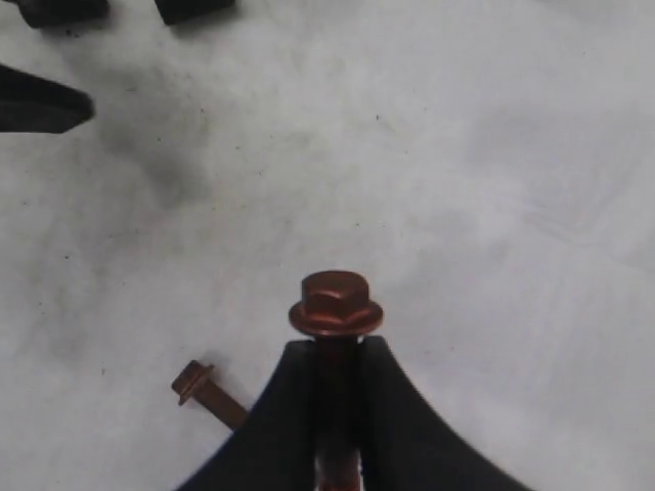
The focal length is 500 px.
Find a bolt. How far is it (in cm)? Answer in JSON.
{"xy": [194, 384], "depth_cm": 21.1}
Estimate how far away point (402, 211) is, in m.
0.223
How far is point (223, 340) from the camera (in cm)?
21.9
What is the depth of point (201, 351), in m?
0.219
